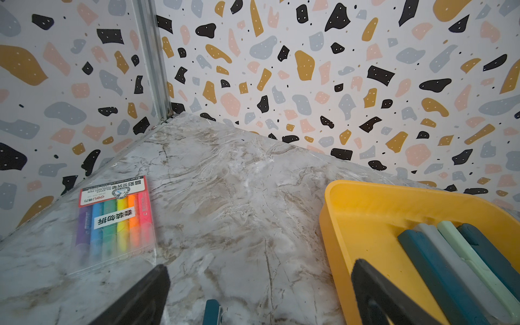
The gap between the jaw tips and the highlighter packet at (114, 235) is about 25.0 centimeters.
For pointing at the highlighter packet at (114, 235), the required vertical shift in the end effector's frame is down.
